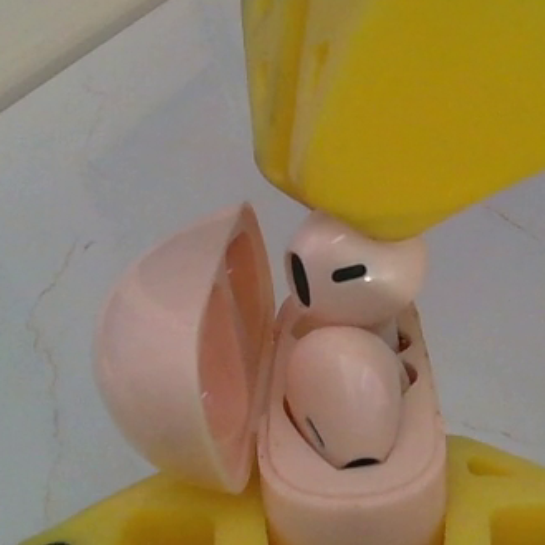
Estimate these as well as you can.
From where this photo was taken, how far away is the pink oval plastic charging case? Give it in cm. Round it. Just the number.
=> 6
